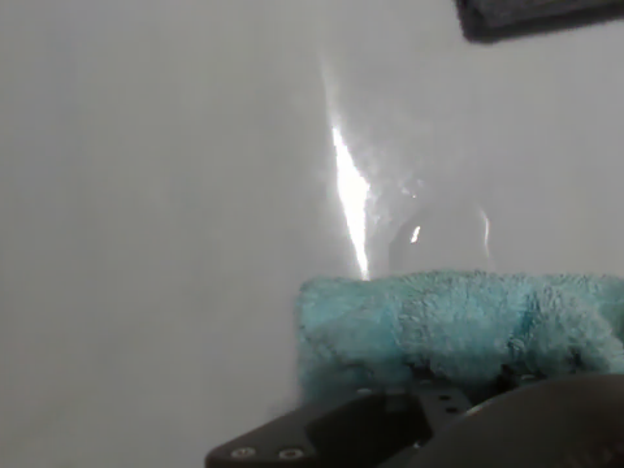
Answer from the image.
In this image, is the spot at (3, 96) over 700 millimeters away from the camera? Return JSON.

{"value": false}

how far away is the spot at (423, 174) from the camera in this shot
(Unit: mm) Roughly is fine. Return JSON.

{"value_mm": 267}

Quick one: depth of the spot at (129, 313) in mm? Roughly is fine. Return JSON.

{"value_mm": 270}

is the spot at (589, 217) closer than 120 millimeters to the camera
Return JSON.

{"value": false}

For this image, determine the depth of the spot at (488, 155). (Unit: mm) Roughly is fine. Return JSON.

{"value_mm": 266}

